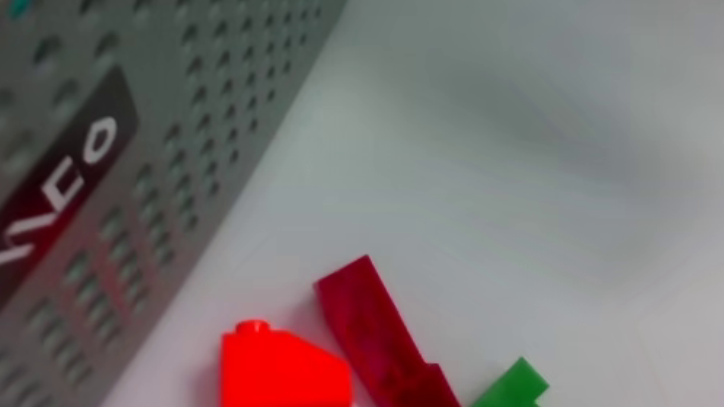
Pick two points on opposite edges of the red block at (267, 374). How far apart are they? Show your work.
Actual size ~ 3.2 cm
Endpoints: (218, 374), (351, 374)
Apparent size = 351 - 218 = 133 px
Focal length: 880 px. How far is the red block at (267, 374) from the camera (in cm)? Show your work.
Distance = focal length * actual size / apparent size = 880 * 3.2 / 133 = 21.2 cm
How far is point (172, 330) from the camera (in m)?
0.232
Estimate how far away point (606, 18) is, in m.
0.291
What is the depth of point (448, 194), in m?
0.255
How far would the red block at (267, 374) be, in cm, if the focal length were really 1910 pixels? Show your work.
Distance = focal length * actual size / apparent size = 1910 * 3.2 / 133 = 46.0 cm
